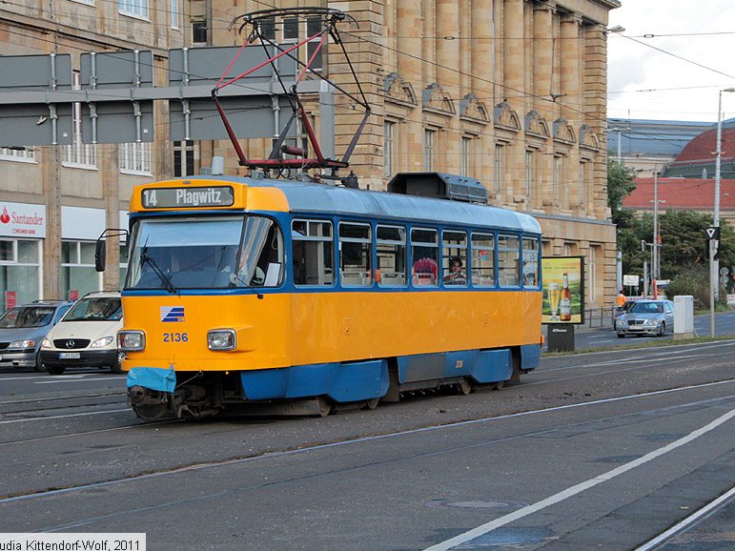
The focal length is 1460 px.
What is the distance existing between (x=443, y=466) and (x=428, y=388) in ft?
28.0

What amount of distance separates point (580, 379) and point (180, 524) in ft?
58.3

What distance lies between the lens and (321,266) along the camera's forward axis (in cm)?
1837

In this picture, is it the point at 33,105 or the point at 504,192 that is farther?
the point at 504,192

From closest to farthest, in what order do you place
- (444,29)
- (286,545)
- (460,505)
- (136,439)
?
(286,545) → (460,505) → (136,439) → (444,29)

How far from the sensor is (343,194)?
62.2ft

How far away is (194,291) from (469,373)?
23.5ft

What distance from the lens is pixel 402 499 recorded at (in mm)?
11356

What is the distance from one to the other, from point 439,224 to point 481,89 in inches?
1989

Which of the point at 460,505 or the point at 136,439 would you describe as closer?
the point at 460,505

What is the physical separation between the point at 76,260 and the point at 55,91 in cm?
1574

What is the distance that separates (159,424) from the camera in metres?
17.9

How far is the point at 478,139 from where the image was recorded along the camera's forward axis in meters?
70.7

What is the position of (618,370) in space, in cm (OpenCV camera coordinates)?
(521, 197, 3032)

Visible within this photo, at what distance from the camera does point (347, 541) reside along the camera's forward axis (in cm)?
945

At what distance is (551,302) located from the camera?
43.3m

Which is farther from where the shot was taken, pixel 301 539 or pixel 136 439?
pixel 136 439

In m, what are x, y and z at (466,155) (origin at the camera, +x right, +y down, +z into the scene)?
(4.74, -5.72, 69.77)

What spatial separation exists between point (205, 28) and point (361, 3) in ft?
26.8

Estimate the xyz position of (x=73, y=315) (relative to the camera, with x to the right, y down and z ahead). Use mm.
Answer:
(-6573, 886, 32786)

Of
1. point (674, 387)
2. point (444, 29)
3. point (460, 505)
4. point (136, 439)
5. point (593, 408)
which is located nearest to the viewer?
point (460, 505)

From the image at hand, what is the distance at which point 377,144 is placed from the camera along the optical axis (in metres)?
57.8

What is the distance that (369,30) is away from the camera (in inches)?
2251
